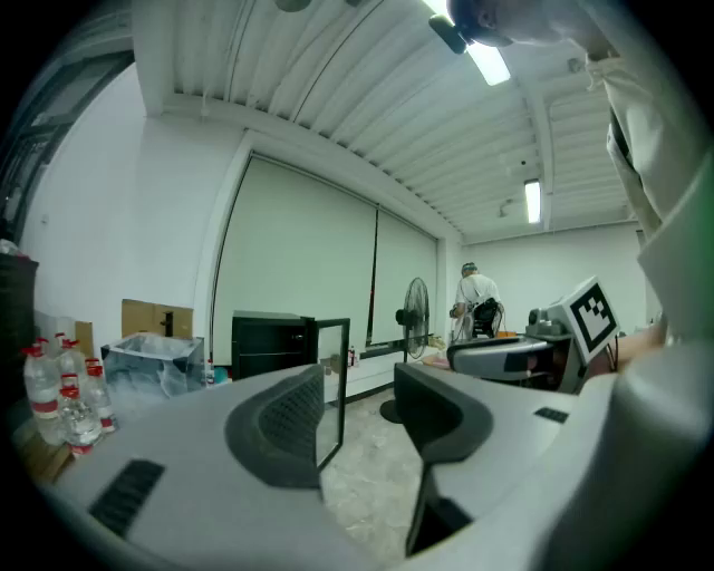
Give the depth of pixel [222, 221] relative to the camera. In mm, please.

1092mm

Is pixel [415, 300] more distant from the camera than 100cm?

yes

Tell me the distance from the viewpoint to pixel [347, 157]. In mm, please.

1750mm

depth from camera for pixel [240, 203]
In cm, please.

129.3cm

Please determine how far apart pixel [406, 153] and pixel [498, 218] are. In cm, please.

249.2cm

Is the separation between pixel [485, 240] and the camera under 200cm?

no

